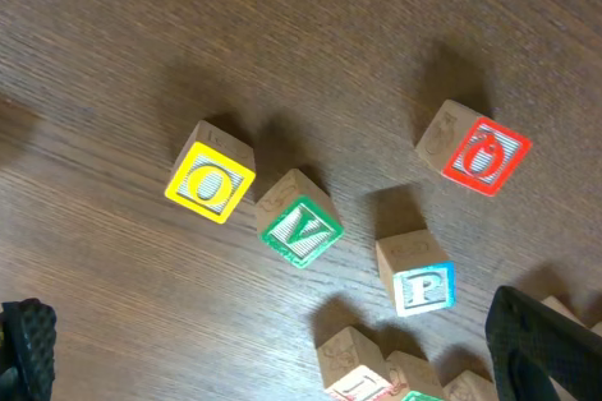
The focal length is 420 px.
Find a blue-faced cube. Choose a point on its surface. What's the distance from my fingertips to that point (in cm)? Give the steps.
Where the fingertips would meet: at (253, 321), depth ≈ 9.5 cm
Blue-faced cube: at (417, 271), depth ≈ 20.5 cm
Forward = object depth - fingertip depth = 20.5 - 9.5 = 11.0 cm
Right of the fingertips ≈ 8.0 cm
Down from the fingertips ≈ 1.4 cm
Straight-line distance = √(forward² + right² + down²) = √(11.0² + 8.0² + 1.4²) = 13.7 cm
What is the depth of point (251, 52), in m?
0.188
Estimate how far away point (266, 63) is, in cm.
19.0
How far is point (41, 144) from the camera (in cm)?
20.2
